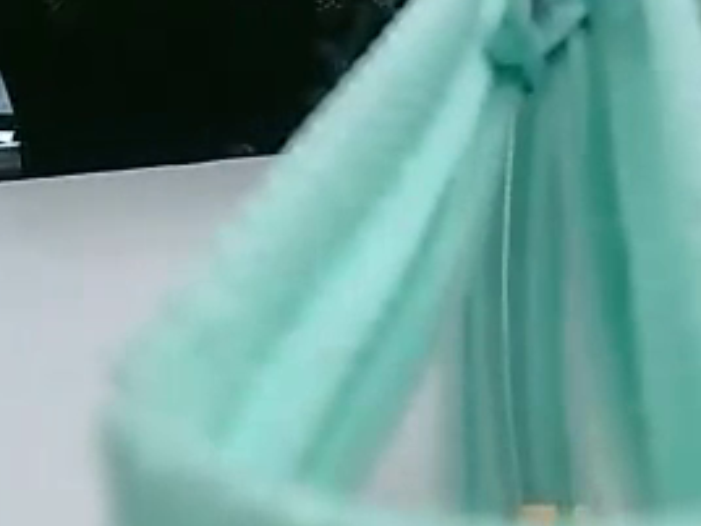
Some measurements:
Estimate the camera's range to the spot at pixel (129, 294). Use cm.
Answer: The spot at pixel (129, 294) sits about 44.7 cm away.
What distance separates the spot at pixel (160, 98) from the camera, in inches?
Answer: The camera is 27.8 in from the spot at pixel (160, 98).
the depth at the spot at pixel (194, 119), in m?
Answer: About 0.713 m.
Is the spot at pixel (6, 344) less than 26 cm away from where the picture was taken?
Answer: no
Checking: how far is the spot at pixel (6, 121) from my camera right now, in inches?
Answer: Roughly 31.5 in.
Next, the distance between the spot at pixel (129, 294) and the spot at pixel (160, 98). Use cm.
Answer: Around 28.1 cm.
